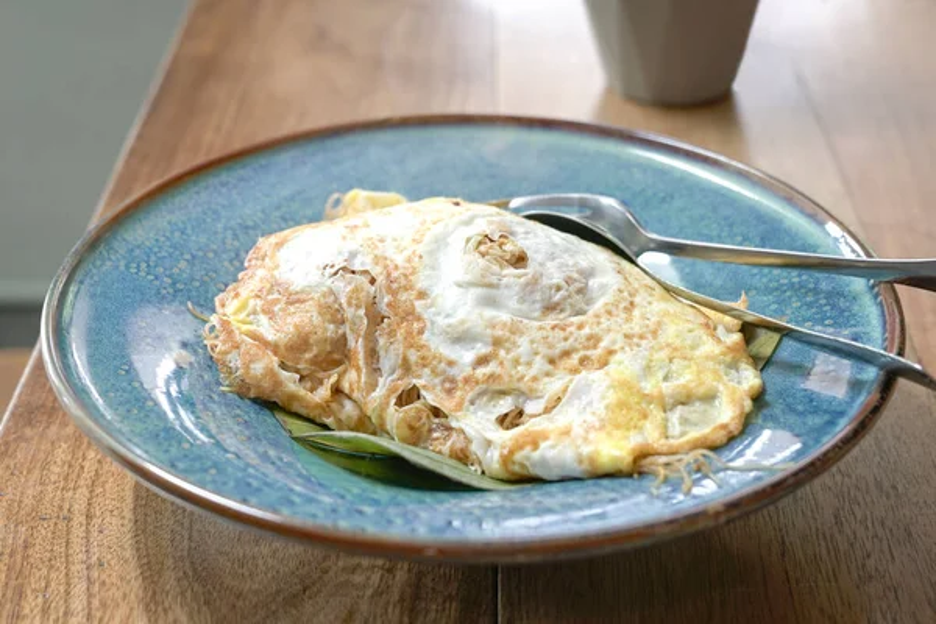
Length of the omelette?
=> 16.8 cm
